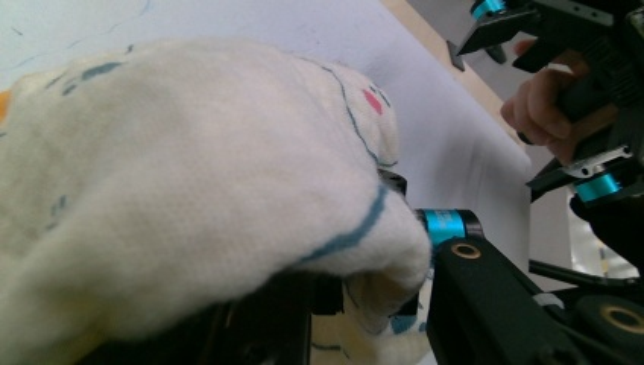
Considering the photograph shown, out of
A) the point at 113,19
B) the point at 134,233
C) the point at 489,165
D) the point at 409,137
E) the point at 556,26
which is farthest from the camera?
the point at 489,165

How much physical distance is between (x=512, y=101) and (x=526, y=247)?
121 mm

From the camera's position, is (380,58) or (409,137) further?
(380,58)

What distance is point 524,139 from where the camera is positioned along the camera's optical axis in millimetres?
274

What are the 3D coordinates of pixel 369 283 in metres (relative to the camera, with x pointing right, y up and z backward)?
(0.011, -0.024, -0.078)

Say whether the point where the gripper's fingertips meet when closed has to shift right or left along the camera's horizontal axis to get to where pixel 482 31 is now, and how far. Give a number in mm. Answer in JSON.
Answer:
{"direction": "right", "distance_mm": 78}

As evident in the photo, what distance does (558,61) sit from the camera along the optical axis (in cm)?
22.4

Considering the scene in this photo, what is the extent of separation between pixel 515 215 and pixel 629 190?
0.405 feet

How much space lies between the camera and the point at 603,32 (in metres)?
0.18

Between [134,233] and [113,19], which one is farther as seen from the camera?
[113,19]

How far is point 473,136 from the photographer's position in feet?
0.99

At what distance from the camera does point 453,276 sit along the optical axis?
65mm

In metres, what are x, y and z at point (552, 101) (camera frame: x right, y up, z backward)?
(0.167, 0.059, -0.238)

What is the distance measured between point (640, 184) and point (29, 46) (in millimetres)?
282

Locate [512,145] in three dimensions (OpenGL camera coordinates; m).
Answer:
(0.198, 0.039, -0.342)

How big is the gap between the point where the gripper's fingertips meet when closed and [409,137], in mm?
149

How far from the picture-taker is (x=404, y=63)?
29.1 cm

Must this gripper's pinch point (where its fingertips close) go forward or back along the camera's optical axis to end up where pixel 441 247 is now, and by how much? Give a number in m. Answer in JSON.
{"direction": "back", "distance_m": 0.039}

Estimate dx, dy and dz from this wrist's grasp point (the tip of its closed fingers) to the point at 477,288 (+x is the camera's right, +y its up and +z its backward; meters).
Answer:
(0.020, -0.012, 0.052)

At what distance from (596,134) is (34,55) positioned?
0.30 m

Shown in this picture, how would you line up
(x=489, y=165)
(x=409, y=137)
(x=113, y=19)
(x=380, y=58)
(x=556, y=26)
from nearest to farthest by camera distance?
(x=113, y=19) → (x=556, y=26) → (x=409, y=137) → (x=380, y=58) → (x=489, y=165)

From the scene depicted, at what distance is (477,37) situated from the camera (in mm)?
181

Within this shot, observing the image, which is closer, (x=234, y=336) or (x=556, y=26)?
(x=234, y=336)

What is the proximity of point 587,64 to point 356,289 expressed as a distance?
0.697 feet

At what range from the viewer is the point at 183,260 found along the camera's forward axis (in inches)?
2.00

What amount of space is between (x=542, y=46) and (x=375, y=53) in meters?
0.12

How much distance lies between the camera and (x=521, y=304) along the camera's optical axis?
57mm
